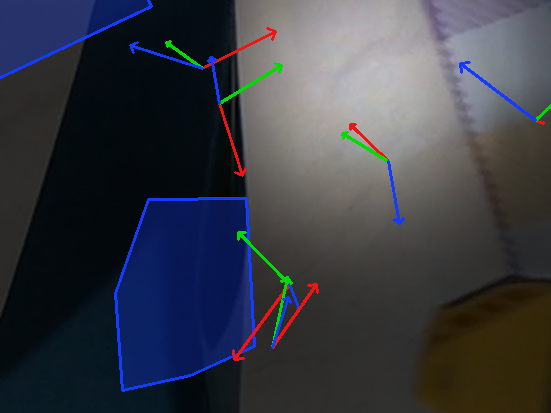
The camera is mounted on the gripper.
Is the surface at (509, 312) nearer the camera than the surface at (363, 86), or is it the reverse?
surface at (509, 312)
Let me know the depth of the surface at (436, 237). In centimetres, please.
54.4
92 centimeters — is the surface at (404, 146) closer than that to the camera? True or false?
True.
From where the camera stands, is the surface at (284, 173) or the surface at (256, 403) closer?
surface at (256, 403)
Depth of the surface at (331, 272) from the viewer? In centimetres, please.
41.6
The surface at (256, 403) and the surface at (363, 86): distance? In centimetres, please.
23.5
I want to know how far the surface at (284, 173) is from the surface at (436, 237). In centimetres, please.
18.2
